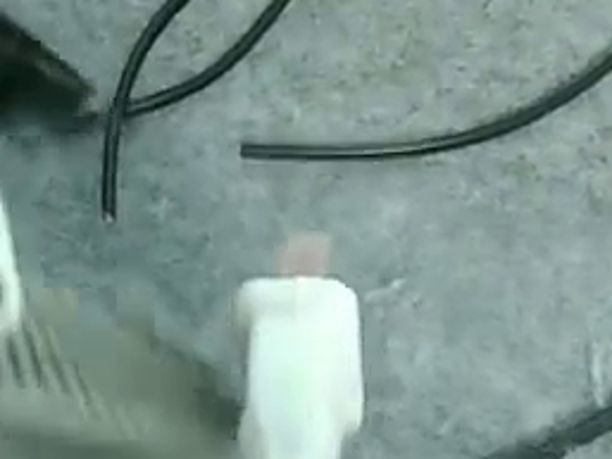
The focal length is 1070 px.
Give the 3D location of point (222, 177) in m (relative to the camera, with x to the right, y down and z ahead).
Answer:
(-0.021, -0.013, 0.275)

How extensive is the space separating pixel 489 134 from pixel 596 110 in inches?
1.21

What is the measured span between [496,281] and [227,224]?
68 mm

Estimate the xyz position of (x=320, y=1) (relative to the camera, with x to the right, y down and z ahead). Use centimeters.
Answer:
(0.4, -6.2, 30.0)

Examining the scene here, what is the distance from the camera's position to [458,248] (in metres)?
0.26

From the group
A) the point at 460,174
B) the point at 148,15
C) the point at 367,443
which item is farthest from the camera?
the point at 148,15

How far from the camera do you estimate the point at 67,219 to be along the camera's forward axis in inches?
10.63

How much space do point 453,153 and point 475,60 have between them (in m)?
0.03

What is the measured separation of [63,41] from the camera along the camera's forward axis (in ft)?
0.97

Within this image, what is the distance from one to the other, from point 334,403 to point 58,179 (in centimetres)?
16.3

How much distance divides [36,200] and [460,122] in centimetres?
10.9

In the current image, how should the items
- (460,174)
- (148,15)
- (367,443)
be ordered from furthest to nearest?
1. (148,15)
2. (460,174)
3. (367,443)

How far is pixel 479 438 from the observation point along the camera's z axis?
242 millimetres

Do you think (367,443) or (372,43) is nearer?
(367,443)

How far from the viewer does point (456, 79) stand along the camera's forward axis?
0.29m

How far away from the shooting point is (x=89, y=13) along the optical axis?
0.30 m

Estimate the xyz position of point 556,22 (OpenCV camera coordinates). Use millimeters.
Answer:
(68, -56, 295)

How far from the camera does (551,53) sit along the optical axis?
29.0 cm

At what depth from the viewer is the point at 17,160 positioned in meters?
0.28

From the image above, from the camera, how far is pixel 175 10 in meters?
0.29

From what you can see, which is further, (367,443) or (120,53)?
(120,53)

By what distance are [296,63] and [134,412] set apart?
18.6 cm
